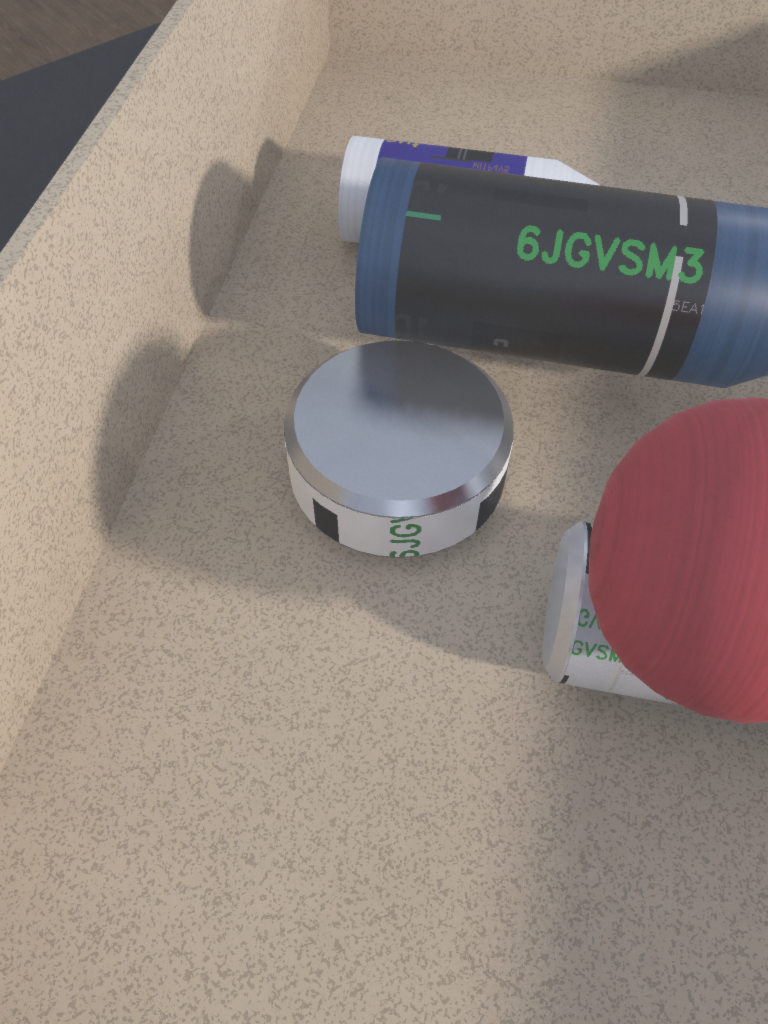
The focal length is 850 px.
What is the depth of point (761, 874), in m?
0.26
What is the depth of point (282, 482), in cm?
33.8
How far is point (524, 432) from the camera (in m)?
0.35
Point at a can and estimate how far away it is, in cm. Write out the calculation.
Position in the image: (398, 448)
Edges: (286, 449), (511, 449)
Span in the image = 511 - 286 = 225 px
True span ≈ 8.1 cm
Distance from the camera = focal length × true span / span in the image = 850 × 8.1 / 225 = 30.6 cm
